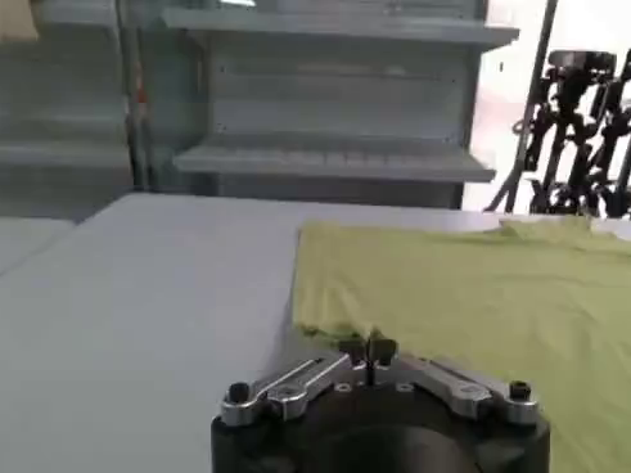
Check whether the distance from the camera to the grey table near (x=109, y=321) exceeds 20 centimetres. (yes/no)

Yes.

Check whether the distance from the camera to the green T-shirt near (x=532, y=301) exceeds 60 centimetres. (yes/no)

No.

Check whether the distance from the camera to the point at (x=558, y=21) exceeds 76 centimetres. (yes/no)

Yes.

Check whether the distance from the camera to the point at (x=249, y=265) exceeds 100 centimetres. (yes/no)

No.

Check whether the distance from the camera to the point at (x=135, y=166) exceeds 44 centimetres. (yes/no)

Yes.

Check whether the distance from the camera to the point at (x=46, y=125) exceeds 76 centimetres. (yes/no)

Yes.

